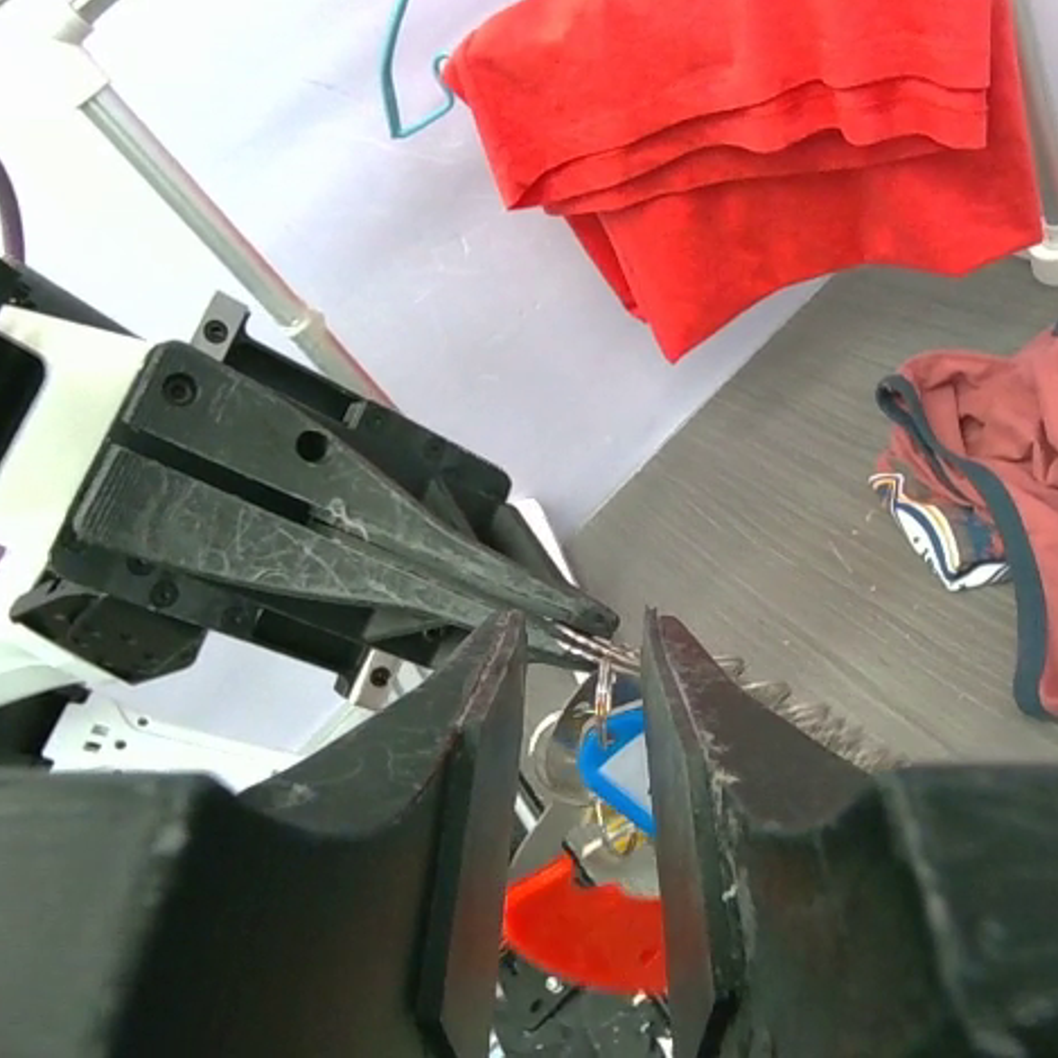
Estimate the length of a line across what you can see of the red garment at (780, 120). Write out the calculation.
Real size ≈ 30.9 cm
Edges: (508, 203), (1013, 50)
Apparent size = √((1013 − 508)² + (203 − 50)²) = 528 px
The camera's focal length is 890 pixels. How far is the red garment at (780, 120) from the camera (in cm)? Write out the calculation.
Depth = focal length × real size / apparent size = 890 × 30.9 / 528 = 52.1 cm
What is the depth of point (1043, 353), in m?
0.586
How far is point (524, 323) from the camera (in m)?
0.805
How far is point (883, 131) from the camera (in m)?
0.501
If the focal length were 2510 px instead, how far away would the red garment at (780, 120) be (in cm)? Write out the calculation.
Depth = focal length × real size / apparent size = 2510 × 30.9 / 528 = 146.9 cm
